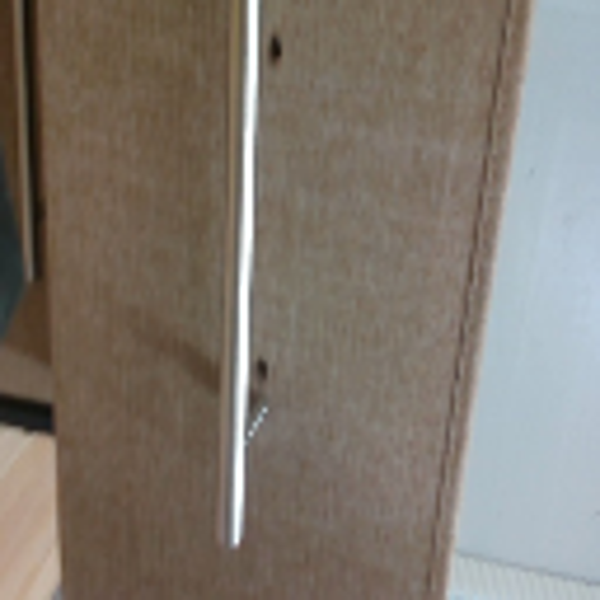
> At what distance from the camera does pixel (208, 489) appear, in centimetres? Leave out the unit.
23.0
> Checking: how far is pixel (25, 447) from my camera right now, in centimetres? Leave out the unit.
70.9
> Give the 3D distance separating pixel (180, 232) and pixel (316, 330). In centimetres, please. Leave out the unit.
5.5
